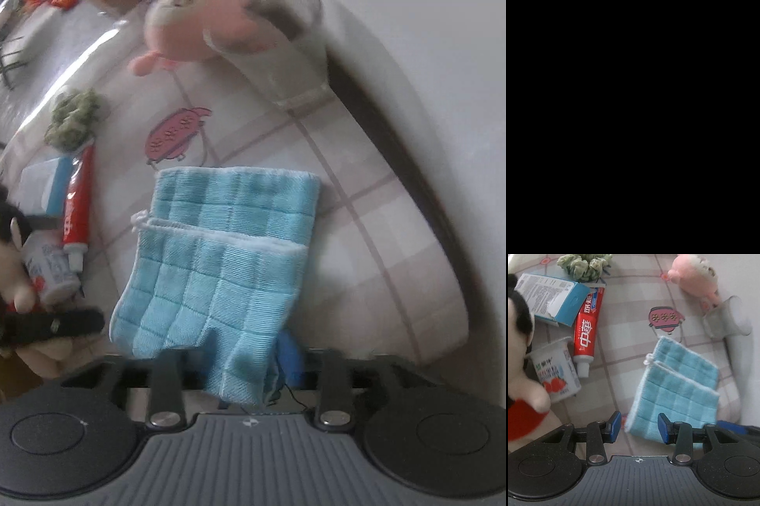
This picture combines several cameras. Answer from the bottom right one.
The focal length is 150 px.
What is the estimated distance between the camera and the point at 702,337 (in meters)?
0.248

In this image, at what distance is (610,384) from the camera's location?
20.2 cm

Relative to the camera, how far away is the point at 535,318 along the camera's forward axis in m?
0.151

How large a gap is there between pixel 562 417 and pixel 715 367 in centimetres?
26.5

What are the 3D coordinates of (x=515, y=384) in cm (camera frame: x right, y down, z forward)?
(-11.6, 0.4, 10.8)

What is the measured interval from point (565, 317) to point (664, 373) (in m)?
0.151

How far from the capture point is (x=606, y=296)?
194 mm

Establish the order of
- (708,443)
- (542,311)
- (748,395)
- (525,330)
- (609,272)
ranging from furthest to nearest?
(748,395) → (609,272) → (542,311) → (525,330) → (708,443)

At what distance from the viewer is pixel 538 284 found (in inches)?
5.55

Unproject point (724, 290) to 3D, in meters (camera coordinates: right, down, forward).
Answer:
(0.192, -0.196, 0.226)

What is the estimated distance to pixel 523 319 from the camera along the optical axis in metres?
0.101

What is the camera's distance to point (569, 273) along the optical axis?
16.3cm

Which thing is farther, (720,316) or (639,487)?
(720,316)

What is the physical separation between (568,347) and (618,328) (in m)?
0.076

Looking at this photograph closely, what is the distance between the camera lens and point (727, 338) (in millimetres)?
264

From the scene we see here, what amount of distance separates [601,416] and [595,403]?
1.9cm

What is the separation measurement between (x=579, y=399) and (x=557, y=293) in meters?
0.151

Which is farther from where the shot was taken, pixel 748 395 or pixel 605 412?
pixel 748 395

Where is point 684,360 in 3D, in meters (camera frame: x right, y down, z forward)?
(0.078, -0.031, 0.218)

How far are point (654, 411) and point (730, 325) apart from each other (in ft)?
0.607

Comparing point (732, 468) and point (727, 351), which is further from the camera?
point (727, 351)

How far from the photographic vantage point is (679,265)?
0.181m

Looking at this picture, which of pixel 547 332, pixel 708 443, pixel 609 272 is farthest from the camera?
pixel 609 272
